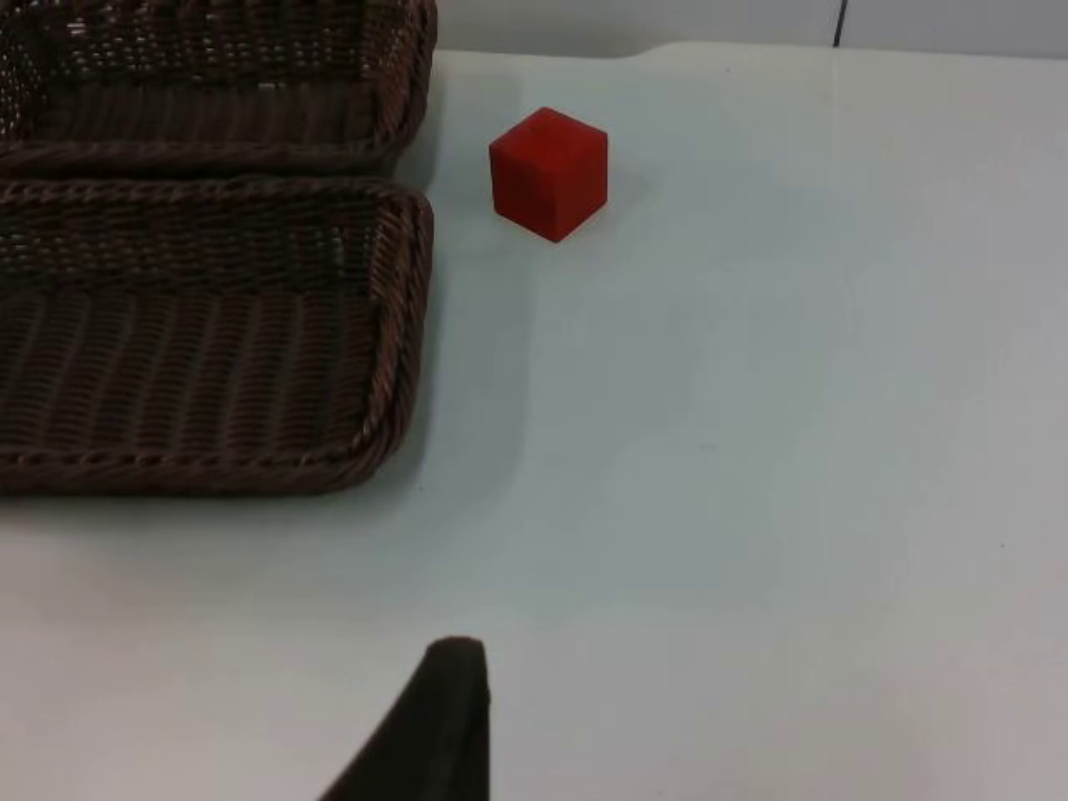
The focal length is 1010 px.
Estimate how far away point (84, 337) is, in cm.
53.7
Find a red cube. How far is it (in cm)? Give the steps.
Pixel: (549, 174)
Opposite edges: (549, 107), (549, 239)
Size in the image = 239 - 107 = 132 px
True size ~ 7.6 cm
Depth = focal length * true size / size in the image = 1010 * 7.6 / 132 = 58.2 cm
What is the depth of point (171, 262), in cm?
55.1
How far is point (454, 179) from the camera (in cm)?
63.7
